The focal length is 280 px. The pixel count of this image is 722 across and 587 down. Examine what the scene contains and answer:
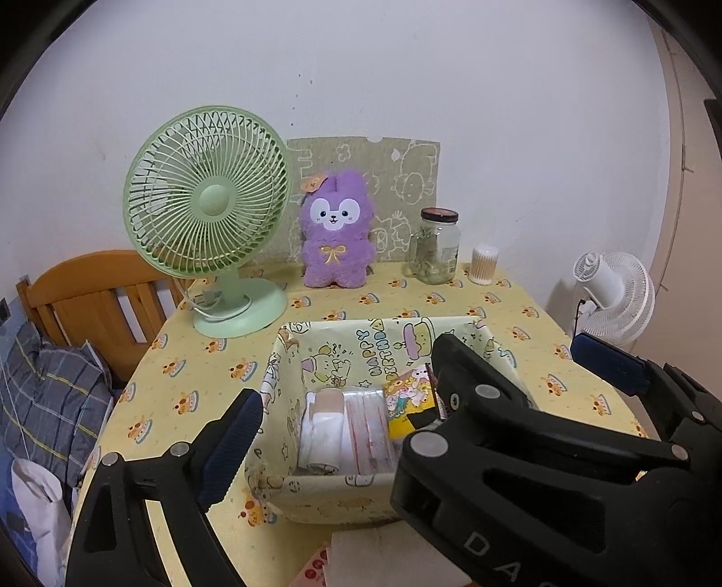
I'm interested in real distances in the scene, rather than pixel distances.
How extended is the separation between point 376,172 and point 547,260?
21.54 inches

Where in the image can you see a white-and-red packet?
(334,560)

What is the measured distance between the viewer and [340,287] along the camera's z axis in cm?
52.2

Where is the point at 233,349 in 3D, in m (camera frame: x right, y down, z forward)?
(-0.187, 0.049, 0.368)

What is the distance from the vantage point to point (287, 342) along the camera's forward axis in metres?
0.240

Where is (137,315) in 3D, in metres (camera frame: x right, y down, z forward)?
(-0.623, 0.001, 0.576)

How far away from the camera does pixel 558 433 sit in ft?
0.165

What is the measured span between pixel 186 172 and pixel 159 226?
0.220ft

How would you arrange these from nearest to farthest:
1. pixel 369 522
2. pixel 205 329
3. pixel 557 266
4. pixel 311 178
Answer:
pixel 369 522 < pixel 205 329 < pixel 311 178 < pixel 557 266

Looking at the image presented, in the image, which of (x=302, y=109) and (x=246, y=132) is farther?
(x=302, y=109)

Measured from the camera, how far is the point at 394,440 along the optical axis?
21.8cm

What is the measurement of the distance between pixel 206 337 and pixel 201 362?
63 millimetres

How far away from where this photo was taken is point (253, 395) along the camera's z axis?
10.4 cm

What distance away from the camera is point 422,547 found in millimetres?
132

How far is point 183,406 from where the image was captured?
10.77 inches

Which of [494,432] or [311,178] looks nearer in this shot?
[494,432]

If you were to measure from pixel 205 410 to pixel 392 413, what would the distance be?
0.213 meters

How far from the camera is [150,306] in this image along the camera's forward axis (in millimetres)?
567
